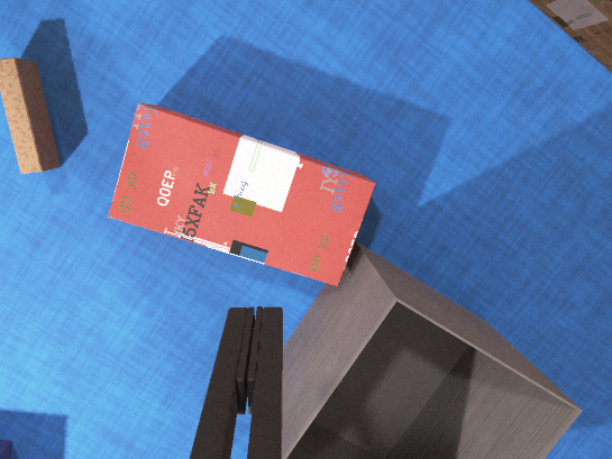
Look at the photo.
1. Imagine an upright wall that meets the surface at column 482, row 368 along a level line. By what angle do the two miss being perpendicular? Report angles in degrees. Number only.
90
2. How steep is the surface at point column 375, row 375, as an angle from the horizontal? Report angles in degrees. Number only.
0
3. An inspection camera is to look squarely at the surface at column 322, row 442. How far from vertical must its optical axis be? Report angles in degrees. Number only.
90
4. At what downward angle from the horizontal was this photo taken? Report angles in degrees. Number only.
76
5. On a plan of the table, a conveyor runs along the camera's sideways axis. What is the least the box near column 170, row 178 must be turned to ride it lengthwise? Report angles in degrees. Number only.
19
